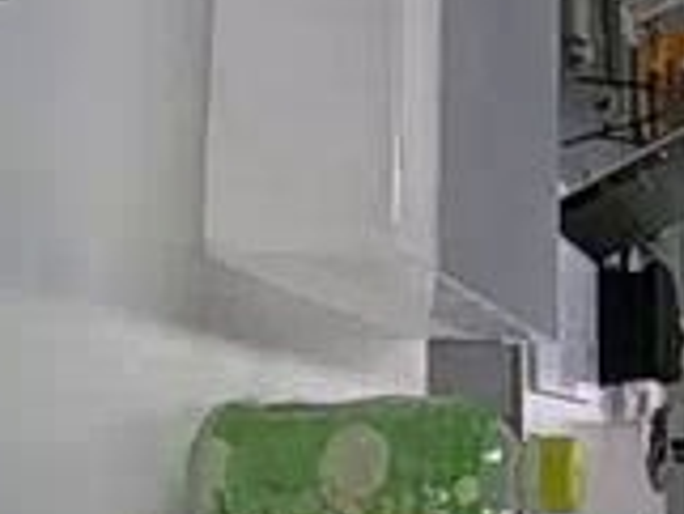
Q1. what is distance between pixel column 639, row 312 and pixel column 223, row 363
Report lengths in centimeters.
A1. Approx. 122.5 cm.

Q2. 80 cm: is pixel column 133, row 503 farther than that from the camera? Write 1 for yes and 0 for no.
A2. 0

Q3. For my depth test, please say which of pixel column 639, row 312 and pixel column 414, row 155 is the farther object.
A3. Pixel column 639, row 312.

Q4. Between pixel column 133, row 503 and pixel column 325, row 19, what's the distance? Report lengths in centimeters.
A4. Approx. 20.4 cm.

